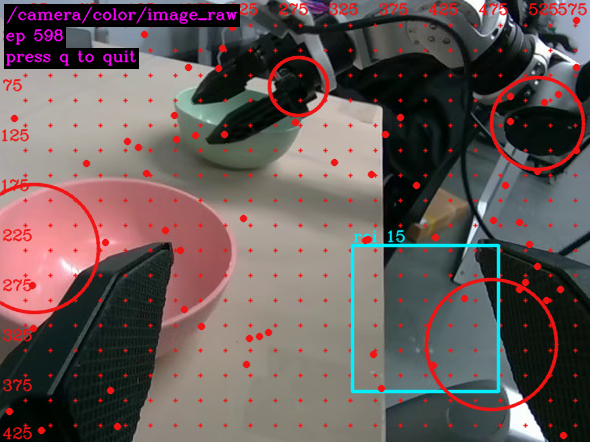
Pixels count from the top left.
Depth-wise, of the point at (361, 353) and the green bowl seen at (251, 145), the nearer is the point at (361, 353).
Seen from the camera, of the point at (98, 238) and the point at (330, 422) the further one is the point at (98, 238).
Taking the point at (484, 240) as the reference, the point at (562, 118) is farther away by 27.4 centimetres.
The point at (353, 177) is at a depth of 48.4 centimetres.
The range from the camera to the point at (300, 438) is 23.0 centimetres.
